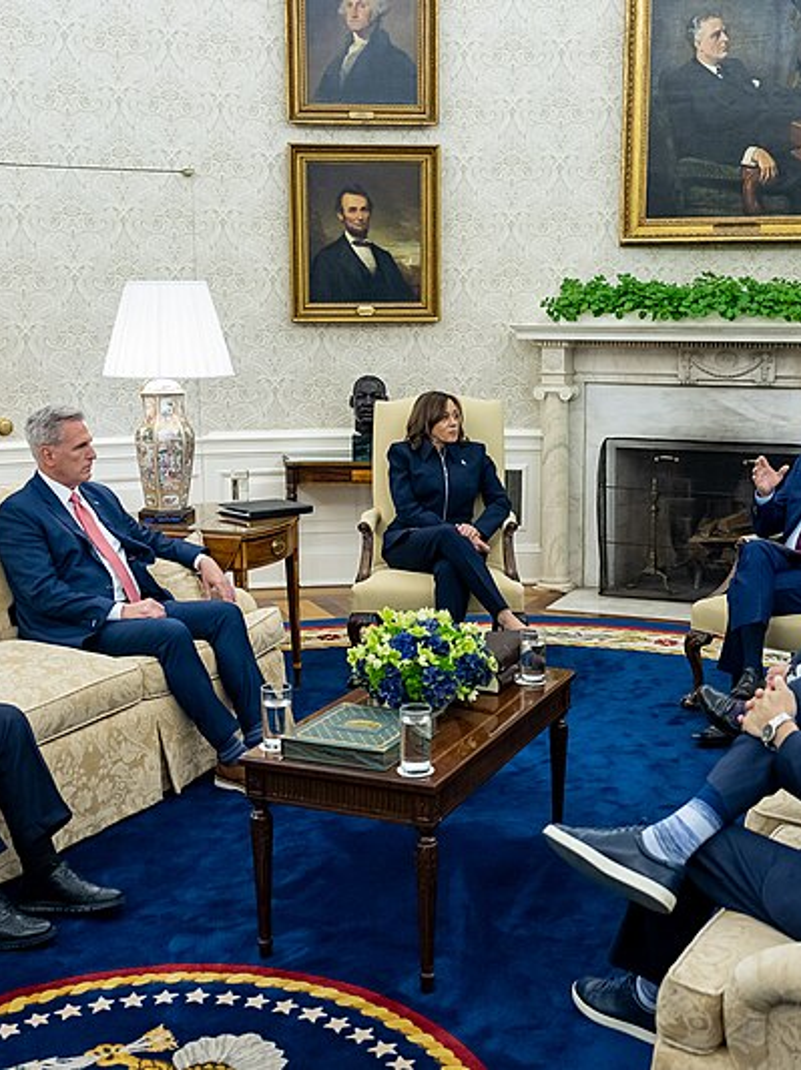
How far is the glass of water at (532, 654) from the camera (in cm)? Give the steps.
Edges: (535, 630), (529, 687)
Physical span ≈ 17.9 cm
Span in pixels = √((535 − 529)² + (687 − 630)²) = 57 px
Focal length ≈ 1340 px
Distance from the camera = focal length × physical span ÷ span in pixels = 1340 × 17.9 ÷ 57 = 420.8 cm
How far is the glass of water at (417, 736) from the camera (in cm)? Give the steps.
Edges: (415, 704), (414, 778)
Physical span ≈ 18.5 cm
Span in pixels = √((415 − 414)² + (778 − 704)²) = 74 px
Distance from the camera = focal length × physical span ÷ span in pixels = 1340 × 18.5 ÷ 74 = 335.0 cm
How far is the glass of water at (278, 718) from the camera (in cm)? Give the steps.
Edges: (277, 683), (278, 754)
Physical span ≈ 18.6 cm
Span in pixels = √((278 − 277)² + (754 − 683)²) = 71 px
Distance from the camera = focal length × physical span ÷ span in pixels = 1340 × 18.6 ÷ 71 = 351.0 cm
